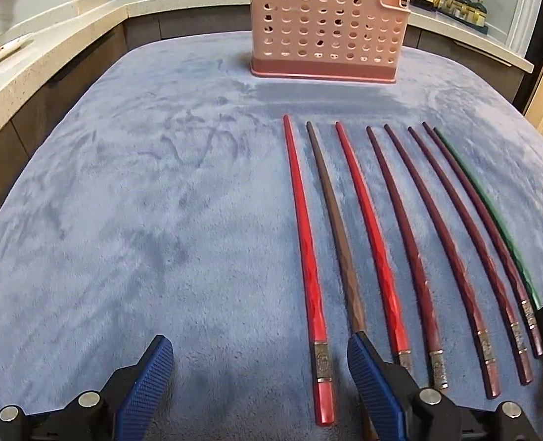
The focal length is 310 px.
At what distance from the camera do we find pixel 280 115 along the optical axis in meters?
0.267

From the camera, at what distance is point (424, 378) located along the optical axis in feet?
0.403

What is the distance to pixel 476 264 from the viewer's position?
169mm

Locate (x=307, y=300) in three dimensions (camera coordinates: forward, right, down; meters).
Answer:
(0.150, 0.018, 0.040)

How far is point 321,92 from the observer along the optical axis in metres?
0.306

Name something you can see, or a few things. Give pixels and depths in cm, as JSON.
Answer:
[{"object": "pink perforated utensil holder", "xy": [324, 23], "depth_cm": 28.2}, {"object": "blue cloth", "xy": [158, 211], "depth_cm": 18.8}]

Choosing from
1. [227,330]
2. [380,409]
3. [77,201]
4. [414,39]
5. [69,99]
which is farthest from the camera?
[414,39]

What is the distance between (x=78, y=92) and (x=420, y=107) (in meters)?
0.534

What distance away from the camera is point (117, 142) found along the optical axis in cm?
24.2

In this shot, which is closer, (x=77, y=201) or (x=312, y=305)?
(x=312, y=305)

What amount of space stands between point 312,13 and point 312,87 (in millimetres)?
88

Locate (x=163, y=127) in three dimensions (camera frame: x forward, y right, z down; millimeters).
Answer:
(255, -96, -86)

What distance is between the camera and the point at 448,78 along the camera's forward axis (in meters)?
0.403

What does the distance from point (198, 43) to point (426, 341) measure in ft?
1.673

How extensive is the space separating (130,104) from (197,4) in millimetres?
508

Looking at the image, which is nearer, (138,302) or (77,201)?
(138,302)

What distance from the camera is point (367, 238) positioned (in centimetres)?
17.9

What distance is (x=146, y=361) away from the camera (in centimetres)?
9.2
